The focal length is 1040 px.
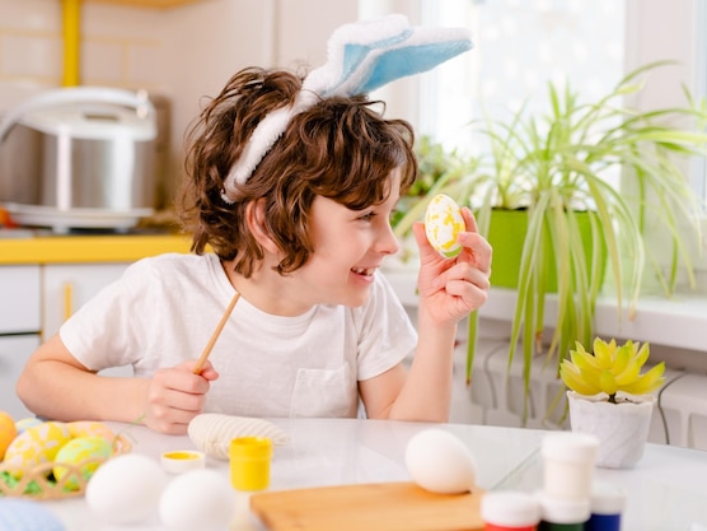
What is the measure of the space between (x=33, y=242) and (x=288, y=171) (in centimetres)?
114

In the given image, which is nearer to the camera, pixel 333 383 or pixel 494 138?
pixel 333 383

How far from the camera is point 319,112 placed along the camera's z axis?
4.56ft

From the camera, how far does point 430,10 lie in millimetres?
2523

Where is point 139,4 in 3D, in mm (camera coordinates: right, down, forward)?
(-626, -762, 3022)

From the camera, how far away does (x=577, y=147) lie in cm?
180

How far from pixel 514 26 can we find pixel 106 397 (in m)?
1.41

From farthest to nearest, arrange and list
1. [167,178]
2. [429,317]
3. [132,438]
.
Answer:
[167,178], [429,317], [132,438]

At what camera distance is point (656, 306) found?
1.77m

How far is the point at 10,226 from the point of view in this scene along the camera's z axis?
264cm

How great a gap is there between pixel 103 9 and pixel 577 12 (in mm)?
1464

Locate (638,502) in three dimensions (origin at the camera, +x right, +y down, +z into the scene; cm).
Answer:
(27, 22, 99)

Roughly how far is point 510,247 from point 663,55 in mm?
456

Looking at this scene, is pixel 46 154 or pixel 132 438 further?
pixel 46 154

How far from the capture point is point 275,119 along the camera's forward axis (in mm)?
1389

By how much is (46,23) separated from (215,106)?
5.39 feet

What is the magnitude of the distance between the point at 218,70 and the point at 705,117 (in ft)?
4.88

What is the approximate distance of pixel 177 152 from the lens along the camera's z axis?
3.06m

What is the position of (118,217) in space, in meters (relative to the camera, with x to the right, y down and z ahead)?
(-0.59, -0.12, 2.60)

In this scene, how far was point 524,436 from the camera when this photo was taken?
1236 mm

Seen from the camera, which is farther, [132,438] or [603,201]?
[603,201]

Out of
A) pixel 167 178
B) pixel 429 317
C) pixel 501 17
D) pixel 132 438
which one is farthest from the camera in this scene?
pixel 167 178

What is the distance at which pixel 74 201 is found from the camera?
253cm
